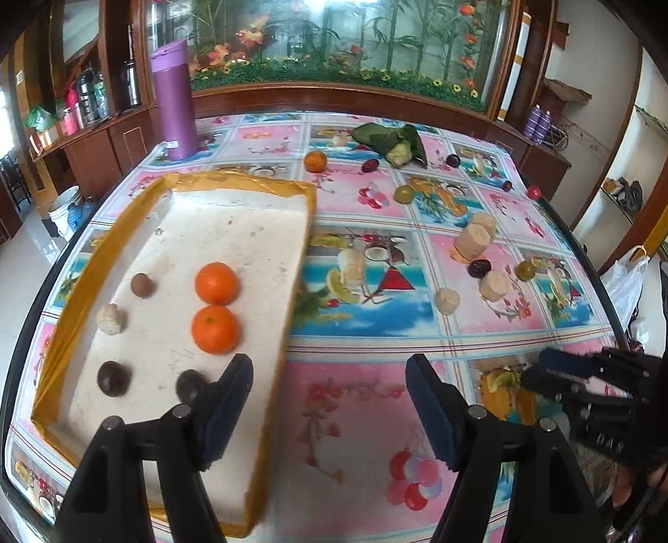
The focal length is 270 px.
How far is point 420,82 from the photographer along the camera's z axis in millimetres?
1018

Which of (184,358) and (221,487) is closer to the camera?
(221,487)

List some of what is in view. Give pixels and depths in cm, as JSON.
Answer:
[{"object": "wooden cabinet", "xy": [341, 94], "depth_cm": 101.3}, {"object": "fruit-print tablecloth", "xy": [357, 404], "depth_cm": 16.2}]

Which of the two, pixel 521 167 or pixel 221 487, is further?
pixel 521 167

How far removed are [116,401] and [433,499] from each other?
0.24 metres

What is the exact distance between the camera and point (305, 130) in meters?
0.45

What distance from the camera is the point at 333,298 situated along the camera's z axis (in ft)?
0.72

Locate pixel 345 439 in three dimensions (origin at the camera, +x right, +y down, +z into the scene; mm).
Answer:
(8, 107, 145)

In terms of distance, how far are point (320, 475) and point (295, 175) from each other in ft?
1.12

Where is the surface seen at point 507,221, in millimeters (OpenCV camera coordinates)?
(266, -81, 339)

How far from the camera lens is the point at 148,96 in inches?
34.37

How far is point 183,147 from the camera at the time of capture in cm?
36.6

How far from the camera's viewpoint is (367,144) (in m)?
0.43

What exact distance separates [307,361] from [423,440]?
0.10 m

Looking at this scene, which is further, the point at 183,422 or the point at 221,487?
the point at 221,487

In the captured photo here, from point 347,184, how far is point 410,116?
104.7cm

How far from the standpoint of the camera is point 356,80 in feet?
3.29

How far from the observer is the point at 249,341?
0.600 ft
